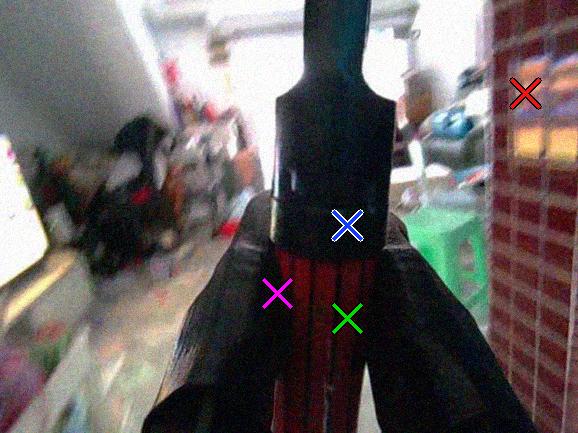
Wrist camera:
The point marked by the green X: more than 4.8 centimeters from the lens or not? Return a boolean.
true
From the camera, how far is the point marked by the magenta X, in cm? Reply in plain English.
About 6.8 centimeters from the camera.
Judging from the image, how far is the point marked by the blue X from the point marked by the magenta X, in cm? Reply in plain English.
About 1.8 centimeters.
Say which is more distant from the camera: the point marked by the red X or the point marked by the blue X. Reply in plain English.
Probably the point marked by the red X.
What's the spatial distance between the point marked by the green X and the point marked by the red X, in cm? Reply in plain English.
Looks like 50.4 centimeters.
